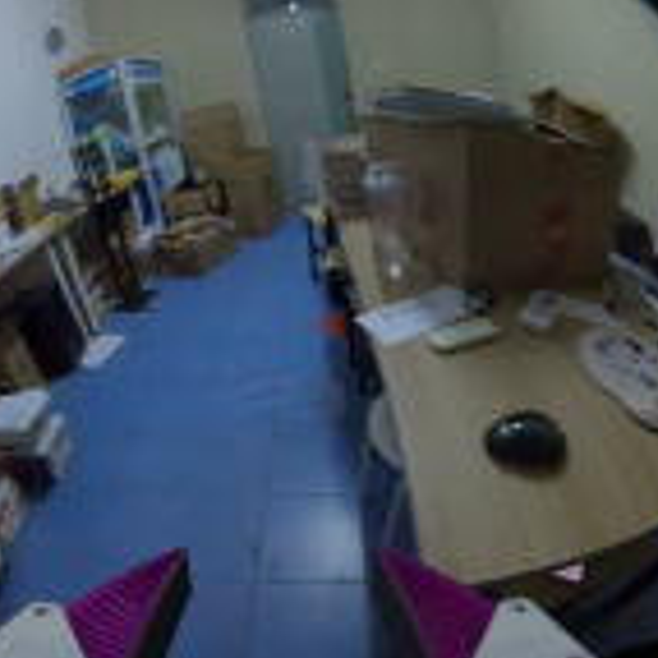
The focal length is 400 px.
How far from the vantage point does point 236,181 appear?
10.020 ft

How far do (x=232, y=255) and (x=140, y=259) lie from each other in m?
0.683

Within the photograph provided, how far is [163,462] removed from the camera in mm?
1306

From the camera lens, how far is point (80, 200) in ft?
7.211

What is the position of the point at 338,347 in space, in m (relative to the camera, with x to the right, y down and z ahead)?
(0.044, 0.081, 1.846)

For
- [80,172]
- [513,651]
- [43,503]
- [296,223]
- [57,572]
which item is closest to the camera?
[513,651]

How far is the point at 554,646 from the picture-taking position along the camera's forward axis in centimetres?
6.6

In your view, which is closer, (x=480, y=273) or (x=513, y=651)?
(x=513, y=651)

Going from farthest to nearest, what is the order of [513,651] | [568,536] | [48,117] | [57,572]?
[48,117] > [57,572] > [568,536] > [513,651]

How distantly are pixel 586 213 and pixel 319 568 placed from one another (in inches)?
42.65

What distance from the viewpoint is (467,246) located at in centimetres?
65.8

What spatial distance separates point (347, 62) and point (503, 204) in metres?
3.440

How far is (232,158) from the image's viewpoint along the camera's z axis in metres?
2.970

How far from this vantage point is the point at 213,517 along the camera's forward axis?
3.625ft

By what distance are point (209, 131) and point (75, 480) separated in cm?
276.4

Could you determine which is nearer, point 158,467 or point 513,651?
point 513,651

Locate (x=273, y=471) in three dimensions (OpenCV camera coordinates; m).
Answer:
(-0.177, 0.467, 1.261)

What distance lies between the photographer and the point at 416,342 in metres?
0.584

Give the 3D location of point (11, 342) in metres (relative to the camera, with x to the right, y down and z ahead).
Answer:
(-1.499, -0.004, 1.490)

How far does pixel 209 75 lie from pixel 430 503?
3.937 metres

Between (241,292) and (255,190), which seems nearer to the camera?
(241,292)

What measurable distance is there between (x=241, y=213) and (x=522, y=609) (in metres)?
3.349

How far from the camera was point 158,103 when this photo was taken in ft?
10.108
